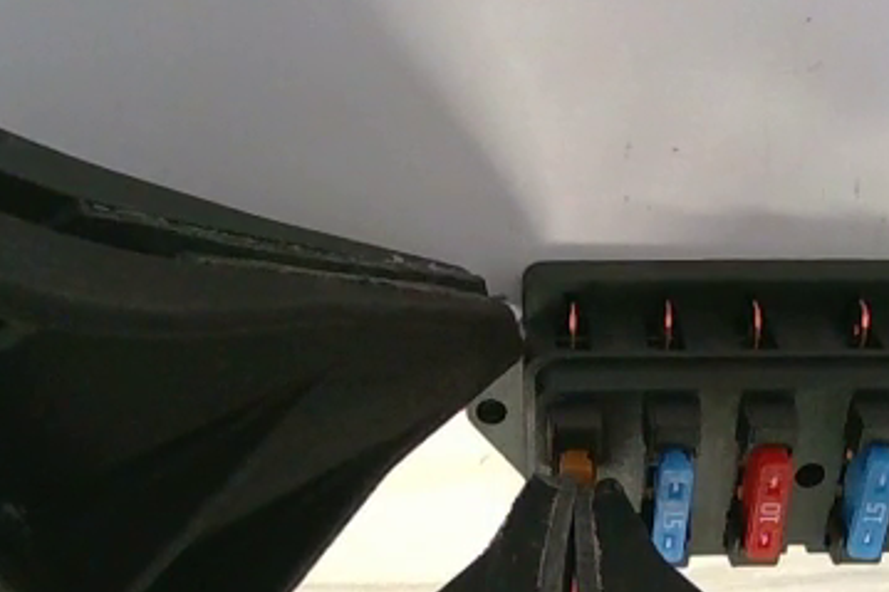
Relative to my fingers, the fuse seen at (768,466) is on my right.
